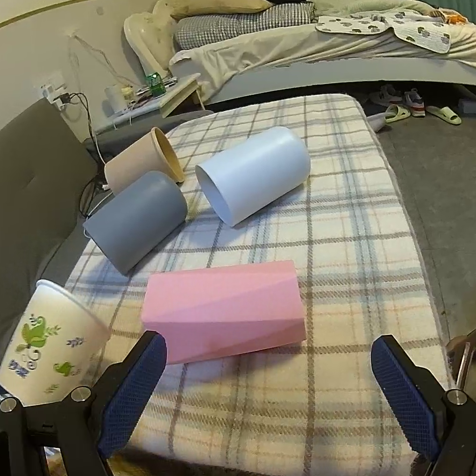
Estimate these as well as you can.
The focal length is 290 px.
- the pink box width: 5.5 cm
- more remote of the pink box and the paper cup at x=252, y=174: the paper cup
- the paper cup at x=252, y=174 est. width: 6.4 cm
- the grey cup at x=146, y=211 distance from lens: 26.3 cm
